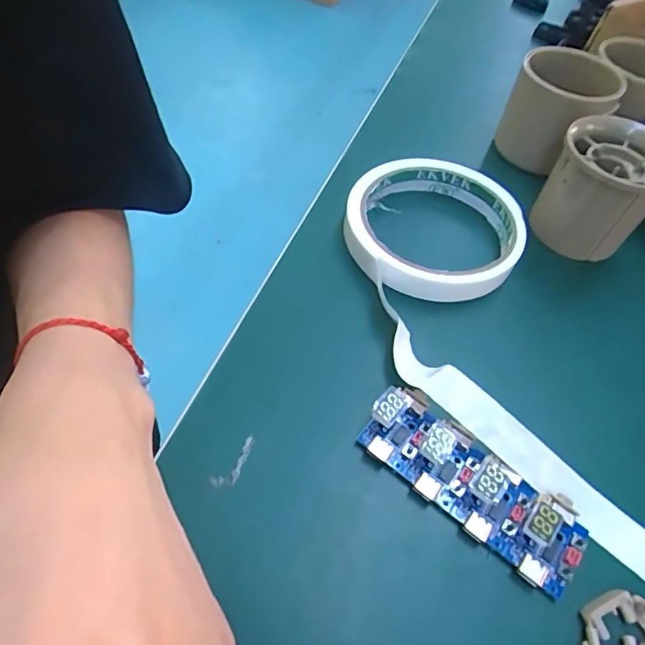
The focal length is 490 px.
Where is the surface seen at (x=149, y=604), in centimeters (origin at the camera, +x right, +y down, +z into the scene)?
(-4.2, 6.9, 11.8)

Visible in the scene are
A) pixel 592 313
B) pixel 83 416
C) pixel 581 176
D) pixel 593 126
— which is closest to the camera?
pixel 83 416

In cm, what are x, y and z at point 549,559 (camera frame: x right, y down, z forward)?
(8.0, 8.4, 17.2)

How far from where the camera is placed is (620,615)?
0.538 ft

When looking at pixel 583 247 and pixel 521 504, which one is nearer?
pixel 521 504

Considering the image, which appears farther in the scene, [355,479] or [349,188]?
[349,188]

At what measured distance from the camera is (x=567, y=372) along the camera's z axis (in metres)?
0.306

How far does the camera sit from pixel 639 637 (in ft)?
0.531

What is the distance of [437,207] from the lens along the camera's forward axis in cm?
29.0

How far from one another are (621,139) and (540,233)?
0.197 feet

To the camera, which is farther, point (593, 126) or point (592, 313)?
point (592, 313)

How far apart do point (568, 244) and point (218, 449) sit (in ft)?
0.686

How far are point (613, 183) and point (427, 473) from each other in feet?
0.529

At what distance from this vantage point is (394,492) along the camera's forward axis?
18.8 cm

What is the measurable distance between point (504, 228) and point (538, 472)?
13.6 centimetres

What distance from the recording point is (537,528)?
16.8 cm

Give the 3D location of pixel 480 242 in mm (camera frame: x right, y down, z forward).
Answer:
(92, -46, 282)

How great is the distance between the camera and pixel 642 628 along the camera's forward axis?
163 mm

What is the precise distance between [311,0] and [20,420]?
1.908m

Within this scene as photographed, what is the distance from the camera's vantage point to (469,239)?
0.933 feet

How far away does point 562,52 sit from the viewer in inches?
11.69

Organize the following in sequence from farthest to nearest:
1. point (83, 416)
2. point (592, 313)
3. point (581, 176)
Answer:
1. point (592, 313)
2. point (581, 176)
3. point (83, 416)

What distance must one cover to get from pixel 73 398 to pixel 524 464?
0.161 meters
